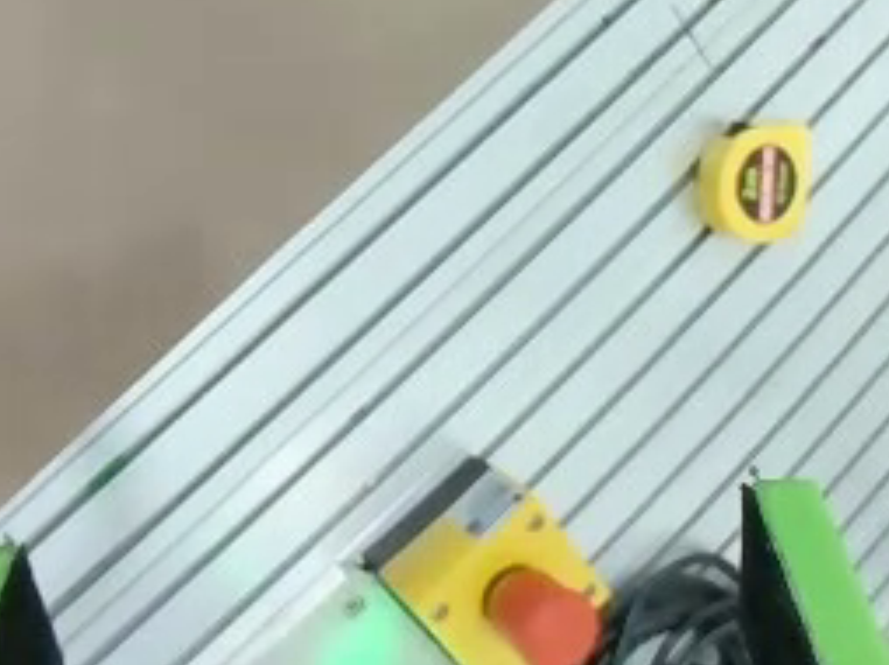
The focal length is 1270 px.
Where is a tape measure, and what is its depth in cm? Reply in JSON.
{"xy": [757, 169], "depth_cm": 61.5}
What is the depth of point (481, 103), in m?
0.573
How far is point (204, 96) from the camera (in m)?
0.381
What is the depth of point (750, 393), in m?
0.658
